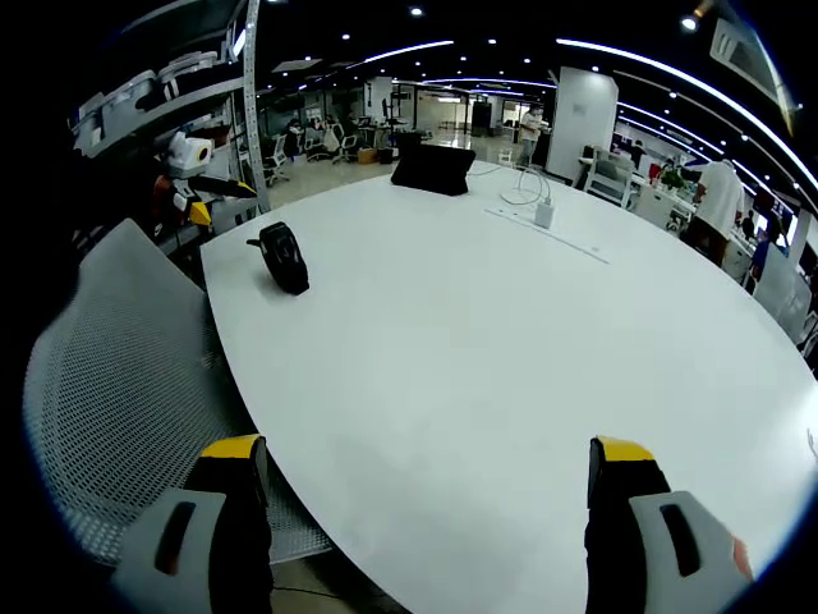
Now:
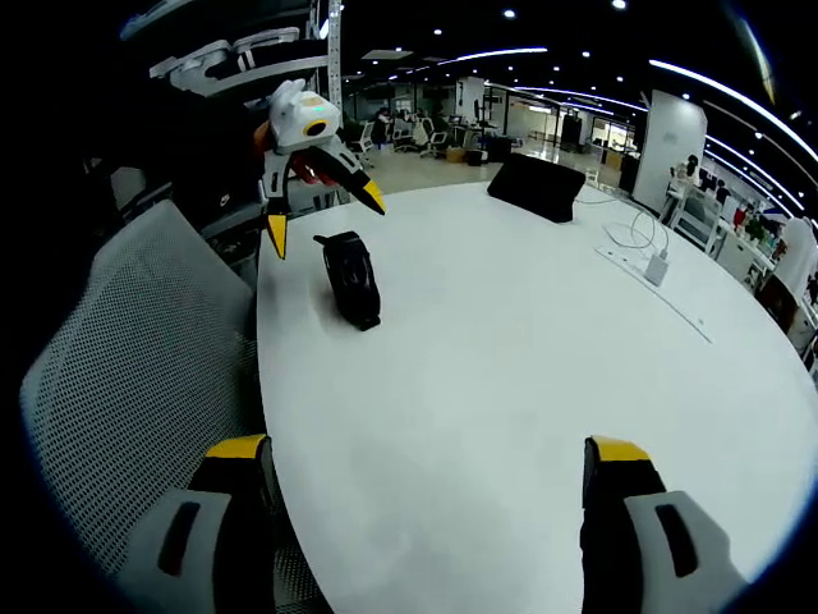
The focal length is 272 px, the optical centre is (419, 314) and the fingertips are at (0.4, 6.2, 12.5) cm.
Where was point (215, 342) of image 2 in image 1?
[186, 344]
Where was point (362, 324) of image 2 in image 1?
[296, 291]
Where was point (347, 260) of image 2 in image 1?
[279, 240]
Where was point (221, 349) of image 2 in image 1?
[192, 351]
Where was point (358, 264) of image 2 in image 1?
[288, 242]
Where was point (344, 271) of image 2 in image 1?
[277, 250]
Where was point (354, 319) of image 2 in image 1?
[289, 287]
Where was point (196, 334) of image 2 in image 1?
[168, 338]
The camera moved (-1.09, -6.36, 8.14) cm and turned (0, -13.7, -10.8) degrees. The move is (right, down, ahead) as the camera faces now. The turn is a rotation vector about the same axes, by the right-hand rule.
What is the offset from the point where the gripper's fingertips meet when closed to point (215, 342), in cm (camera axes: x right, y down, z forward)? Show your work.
Match in image 1: (186, 344)
Lens distortion: too large to triangulate
Depth ~ 23.7 cm
Right of the camera ~ -22.5 cm
Down from the camera ~ 3.1 cm
From the fingertips = (right, down, depth) - fingertips = (-22.5, 3.1, 23.7) - (0.4, 6.2, 12.5) = (-22.9, -3.1, 11.2) cm
Between the fingers? no
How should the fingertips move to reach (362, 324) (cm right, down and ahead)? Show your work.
Match in image 1: (296, 291)
Lens distortion: too large to triangulate
Depth ~ 28.9 cm
Right of the camera = (x - centre x) * depth / focal length = (362 - 419) * 28.9 / 272 = -6.1 cm
Down from the camera = (y - centre y) * depth / focal length = (324 - 314) * 28.9 / 272 = 1.1 cm
From the fingertips = (right, down, depth) - fingertips = (-6.1, 1.1, 28.9) - (0.4, 6.2, 12.5) = (-6.5, -5.1, 16.4) cm
Between the fingers? no
